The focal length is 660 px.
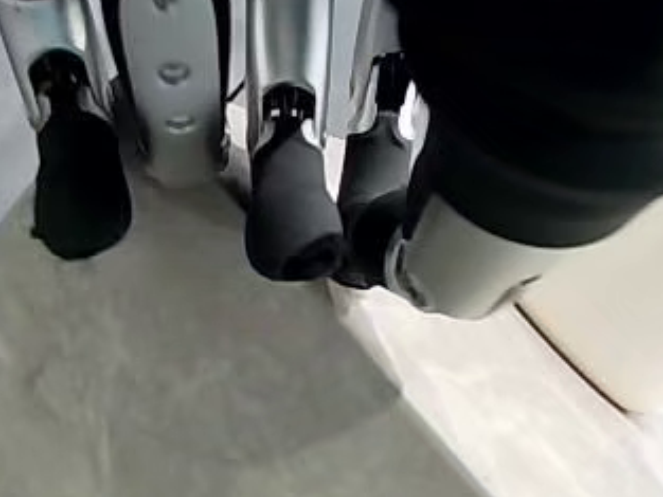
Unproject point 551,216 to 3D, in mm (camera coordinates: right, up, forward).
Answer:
(24, 4, 75)

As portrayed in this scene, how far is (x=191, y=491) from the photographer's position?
0.13 m

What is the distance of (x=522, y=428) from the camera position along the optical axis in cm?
16.3

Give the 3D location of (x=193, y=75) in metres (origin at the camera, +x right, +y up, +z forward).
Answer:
(-0.021, 0.027, 0.097)

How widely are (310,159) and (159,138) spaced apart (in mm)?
28

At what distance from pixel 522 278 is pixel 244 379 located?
0.198 ft

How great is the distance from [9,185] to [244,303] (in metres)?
0.63

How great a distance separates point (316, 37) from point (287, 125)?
19 mm

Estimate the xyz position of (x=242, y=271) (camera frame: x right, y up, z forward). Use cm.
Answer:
(-1.8, -0.5, 12.8)

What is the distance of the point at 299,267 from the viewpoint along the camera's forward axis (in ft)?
0.37

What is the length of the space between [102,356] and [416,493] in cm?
6.9

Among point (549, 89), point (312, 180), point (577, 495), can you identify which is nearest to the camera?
point (549, 89)

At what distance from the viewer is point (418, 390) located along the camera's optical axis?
0.13 metres

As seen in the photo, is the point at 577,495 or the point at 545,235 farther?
the point at 577,495

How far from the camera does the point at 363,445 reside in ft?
0.41

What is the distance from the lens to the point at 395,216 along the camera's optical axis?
0.12m

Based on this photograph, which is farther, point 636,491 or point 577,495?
point 636,491

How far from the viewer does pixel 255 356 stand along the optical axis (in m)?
0.13

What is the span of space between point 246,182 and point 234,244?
0.52 inches

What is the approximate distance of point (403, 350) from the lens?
138 millimetres

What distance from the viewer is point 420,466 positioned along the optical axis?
122 mm

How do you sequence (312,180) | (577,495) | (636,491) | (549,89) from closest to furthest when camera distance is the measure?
1. (549,89)
2. (312,180)
3. (577,495)
4. (636,491)

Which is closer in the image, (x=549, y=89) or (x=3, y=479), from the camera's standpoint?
(x=549, y=89)
